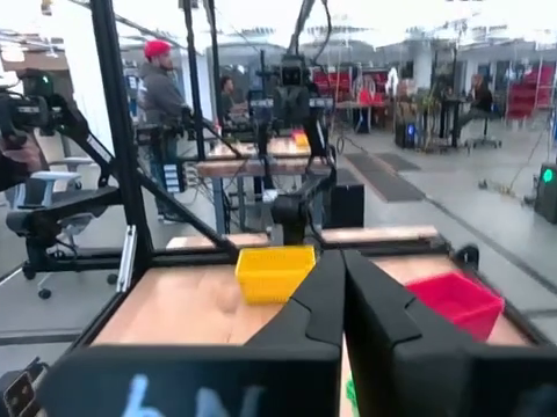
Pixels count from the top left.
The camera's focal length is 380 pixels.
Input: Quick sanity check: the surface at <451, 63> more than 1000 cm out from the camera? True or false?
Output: false
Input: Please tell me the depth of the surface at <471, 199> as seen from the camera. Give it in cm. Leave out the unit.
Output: 399.9
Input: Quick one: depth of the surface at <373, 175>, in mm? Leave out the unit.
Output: 4966
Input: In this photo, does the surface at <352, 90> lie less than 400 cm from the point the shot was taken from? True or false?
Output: false
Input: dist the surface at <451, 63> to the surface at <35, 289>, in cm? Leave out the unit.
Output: 545.8
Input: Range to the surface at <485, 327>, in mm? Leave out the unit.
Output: 543
